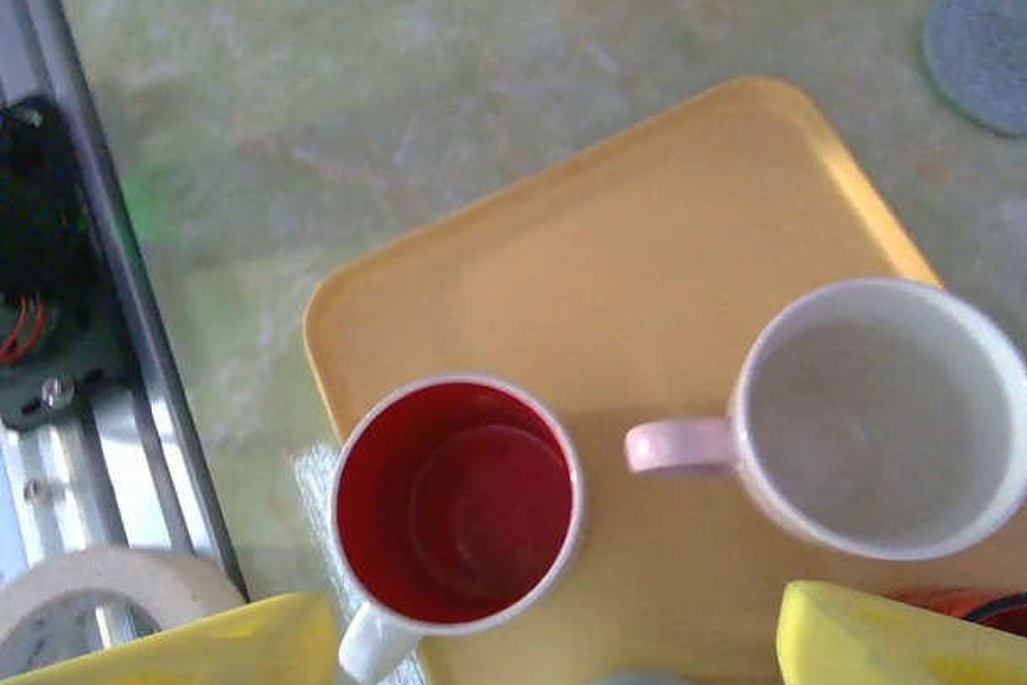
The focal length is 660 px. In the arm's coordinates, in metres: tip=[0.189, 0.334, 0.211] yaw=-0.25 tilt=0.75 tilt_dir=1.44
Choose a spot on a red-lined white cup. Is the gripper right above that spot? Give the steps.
Red-lined white cup: at (452, 503)
Going straight down, the gripper lands at: (611, 586)
Error right in the picture: about -0.067 m
Error up in the picture: about 0.036 m
Picture right, in the arm's axes = (cos(yaw), sin(yaw)) = (cos(-0.25), sin(-0.25)) = (0.969, -0.247)
Picture up, in the arm's axes = (-sin(yaw), cos(yaw)) = (0.247, 0.969)
Move = error right * picture right + error up * picture up = -0.067 * (0.969, -0.247) + 0.036 * (0.247, 0.969) = (-0.056, 0.051) m
New position = tip + move = (0.189, 0.334) + (-0.056, 0.051) = (0.133, 0.385) m
Distance to move = sqrt((-0.056)^2 + 0.051^2) = 0.076 m
Lined up (within 0.02 m)? 0.076 >= 0.02, so no
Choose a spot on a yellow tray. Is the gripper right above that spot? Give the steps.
Yellow tray: at (641, 225)
Going straight down, the gripper lands at: (611, 586)
Error right in the picture: about 0.024 m
Error up in the picture: about 0.164 m
Picture right, in the arm's axes = (cos(yaw), sin(yaw)) = (cos(-0.25), sin(-0.25)) = (0.969, -0.247)
Picture up, in the arm's axes = (-sin(yaw), cos(yaw)) = (0.247, 0.969)
Move = error right * picture right + error up * picture up = 0.024 * (0.969, -0.247) + 0.164 * (0.247, 0.969) = (0.064, 0.153) m
New position = tip + move = (0.189, 0.334) + (0.064, 0.153) = (0.253, 0.487) m
Distance to move = sqrt(0.064^2 + 0.153^2) = 0.166 m
Lined up (within 0.02 m)? 0.166 >= 0.02, so no
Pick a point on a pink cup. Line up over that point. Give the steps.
Pink cup: at (886, 419)
Going straight down, the gripper lands at: (611, 586)
Error right in the picture: about 0.113 m
Error up in the picture: about 0.060 m
Picture right, in the arm's axes = (cos(yaw), sin(yaw)) = (cos(-0.25), sin(-0.25)) = (0.969, -0.247)
Picture up, in the arm's axes = (-sin(yaw), cos(yaw)) = (0.247, 0.969)
Move = error right * picture right + error up * picture up = 0.113 * (0.969, -0.247) + 0.060 * (0.247, 0.969) = (0.124, 0.030) m
New position = tip + move = (0.189, 0.334) + (0.124, 0.030) = (0.313, 0.364) m
Distance to move = sqrt(0.124^2 + 0.030^2) = 0.128 m
Already lined up (within 0.02 m)? 0.128 >= 0.02, so no
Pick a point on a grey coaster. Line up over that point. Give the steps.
Grey coaster: at (1012, 39)
Going straight down, the gripper lands at: (611, 586)
Error right in the picture: about 0.210 m
Error up in the picture: about 0.247 m
Picture right, in the arm's axes = (cos(yaw), sin(yaw)) = (cos(-0.25), sin(-0.25)) = (0.969, -0.247)
Picture up, in the arm's axes = (-sin(yaw), cos(yaw)) = (0.247, 0.969)
Move = error right * picture right + error up * picture up = 0.210 * (0.969, -0.247) + 0.247 * (0.247, 0.969) = (0.264, 0.187) m
New position = tip + move = (0.189, 0.334) + (0.264, 0.187) = (0.453, 0.521) m
Distance to move = sqrt(0.264^2 + 0.187^2) = 0.324 m
Already lined up (within 0.02 m)? 0.324 >= 0.02, so no
